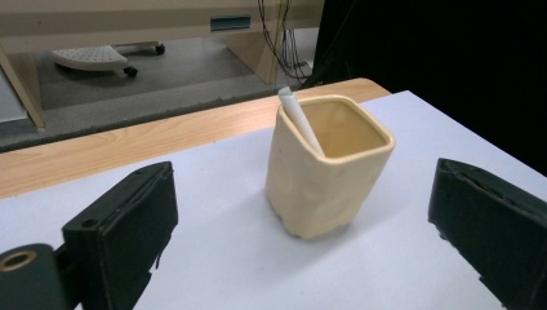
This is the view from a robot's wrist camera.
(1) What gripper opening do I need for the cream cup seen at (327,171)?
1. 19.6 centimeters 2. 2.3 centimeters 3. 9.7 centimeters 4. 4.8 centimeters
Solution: 3
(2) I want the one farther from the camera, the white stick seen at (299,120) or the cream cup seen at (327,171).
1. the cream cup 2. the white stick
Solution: 2
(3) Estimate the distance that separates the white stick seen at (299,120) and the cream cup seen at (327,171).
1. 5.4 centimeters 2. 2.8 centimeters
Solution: 1
